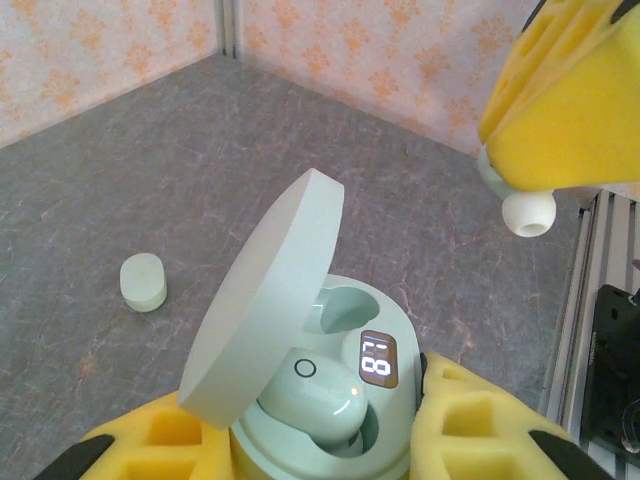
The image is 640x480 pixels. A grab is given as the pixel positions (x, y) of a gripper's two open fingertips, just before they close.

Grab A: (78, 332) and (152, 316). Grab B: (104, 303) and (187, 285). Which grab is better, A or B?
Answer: B

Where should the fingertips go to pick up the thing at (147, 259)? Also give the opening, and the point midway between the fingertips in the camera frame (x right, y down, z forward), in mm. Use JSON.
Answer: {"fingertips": [[113, 295], [178, 280]], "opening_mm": 62, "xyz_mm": [-170, 47, 394]}

